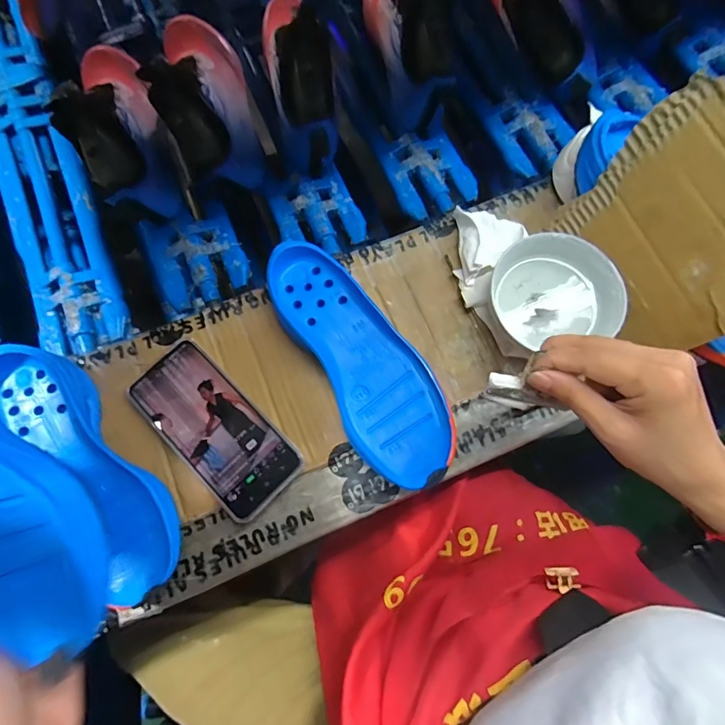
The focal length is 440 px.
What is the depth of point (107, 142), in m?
0.43
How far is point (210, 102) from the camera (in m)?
0.43
